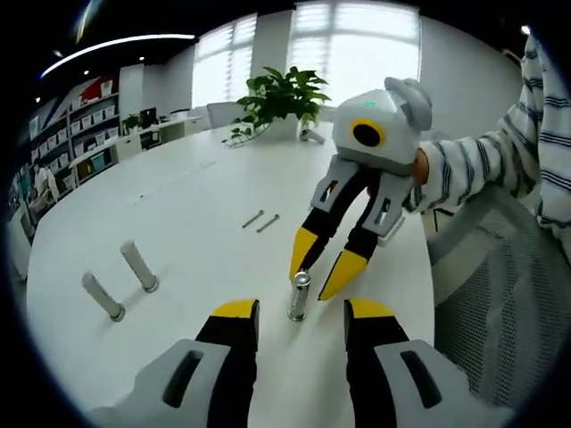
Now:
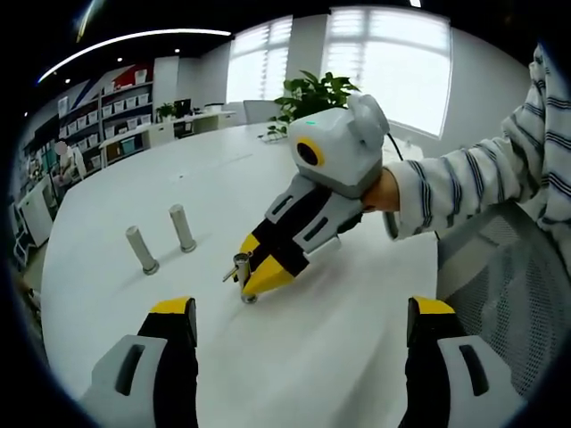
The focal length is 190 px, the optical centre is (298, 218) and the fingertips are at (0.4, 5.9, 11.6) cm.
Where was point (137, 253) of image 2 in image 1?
[98, 301]
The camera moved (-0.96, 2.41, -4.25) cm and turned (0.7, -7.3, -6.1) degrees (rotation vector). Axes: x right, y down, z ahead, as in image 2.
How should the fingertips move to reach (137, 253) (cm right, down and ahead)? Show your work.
Same point in image 1: (98, 301)
Lens distortion: too large to triangulate
Estimated depth ≈ 16.4 cm
Right of the camera ≈ -19.4 cm
Down from the camera ≈ 4.2 cm
From the fingertips = (right, down, depth) − fingertips = (-19.4, 4.2, 16.4) − (0.4, 5.9, 11.6) = (-19.8, -1.7, 4.8) cm
Between the fingers? no
